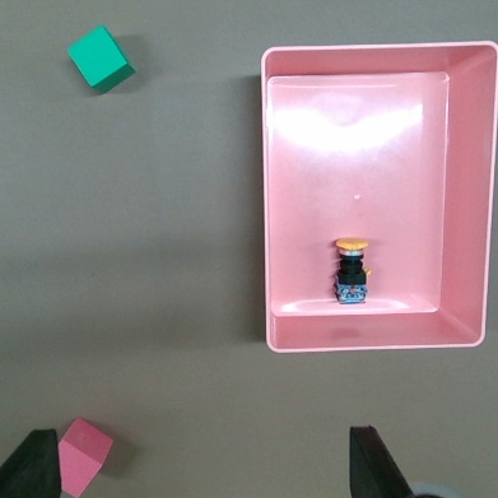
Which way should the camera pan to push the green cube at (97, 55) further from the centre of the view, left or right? right
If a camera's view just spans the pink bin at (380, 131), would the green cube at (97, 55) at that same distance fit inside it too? yes
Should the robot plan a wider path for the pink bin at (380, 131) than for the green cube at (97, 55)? yes
